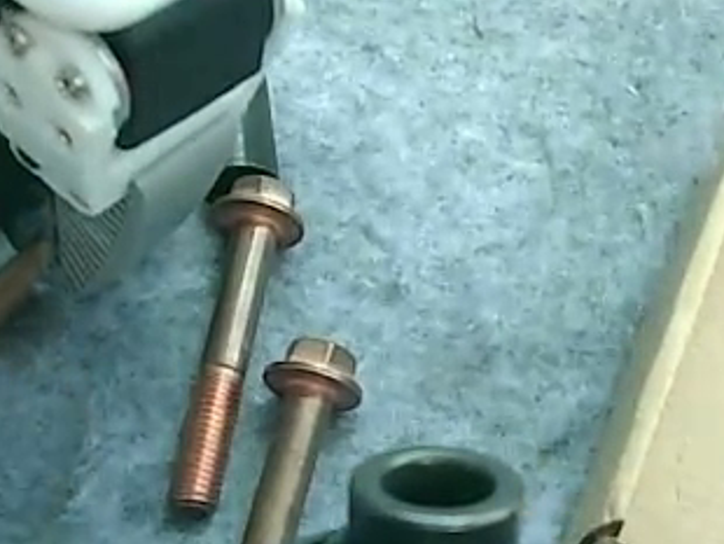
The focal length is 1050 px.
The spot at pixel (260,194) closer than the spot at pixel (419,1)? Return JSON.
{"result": true}
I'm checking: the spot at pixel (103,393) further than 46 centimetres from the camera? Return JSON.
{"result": false}
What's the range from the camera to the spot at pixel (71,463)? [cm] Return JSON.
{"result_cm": 21.6}
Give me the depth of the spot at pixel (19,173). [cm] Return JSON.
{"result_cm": 21.6}
